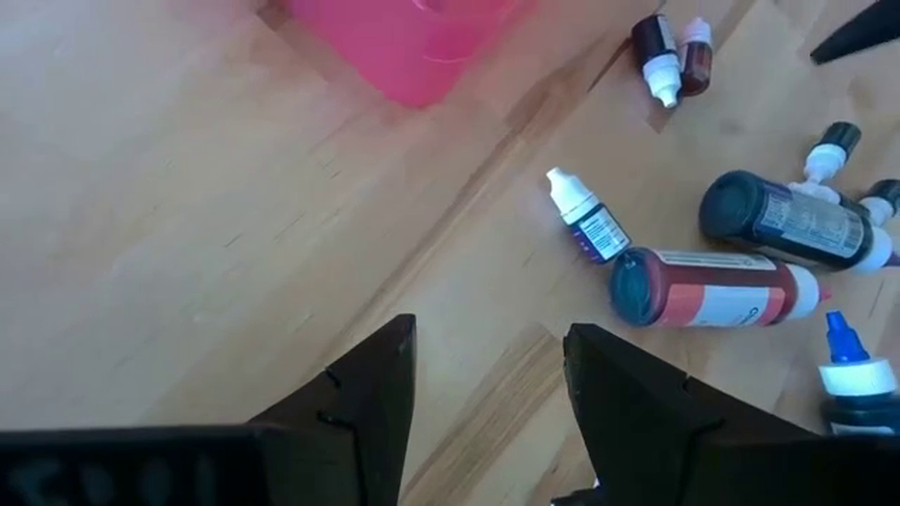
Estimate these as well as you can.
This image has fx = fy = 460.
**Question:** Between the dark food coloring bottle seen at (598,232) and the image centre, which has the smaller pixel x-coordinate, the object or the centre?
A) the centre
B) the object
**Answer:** A

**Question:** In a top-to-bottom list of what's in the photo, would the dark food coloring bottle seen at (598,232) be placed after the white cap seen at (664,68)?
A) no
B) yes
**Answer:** B

